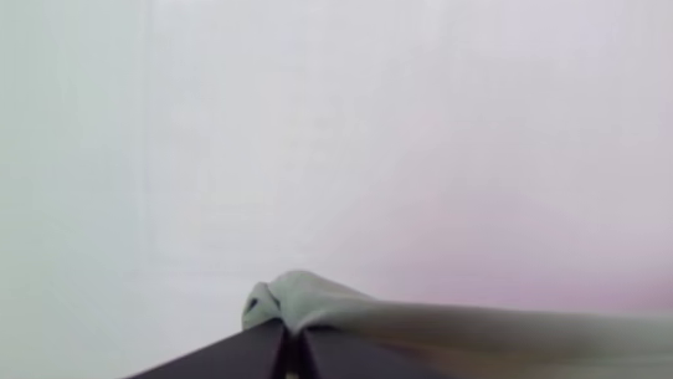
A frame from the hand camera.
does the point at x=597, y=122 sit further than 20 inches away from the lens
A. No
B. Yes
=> A
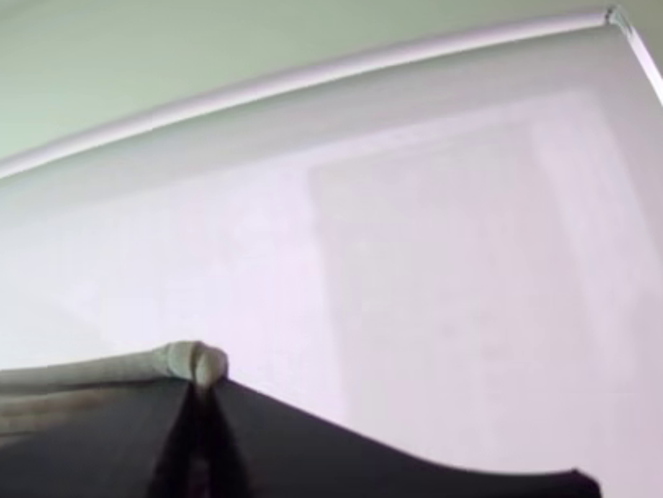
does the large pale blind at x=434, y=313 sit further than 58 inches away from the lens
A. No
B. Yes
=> A
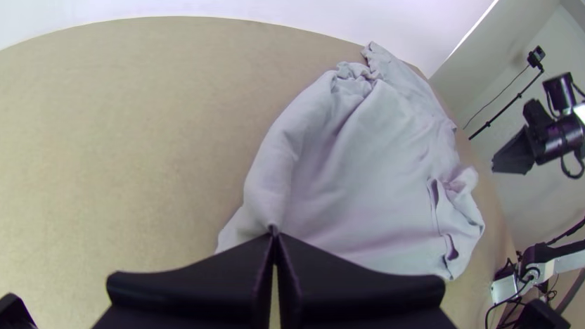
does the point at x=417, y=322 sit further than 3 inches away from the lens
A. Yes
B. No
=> B
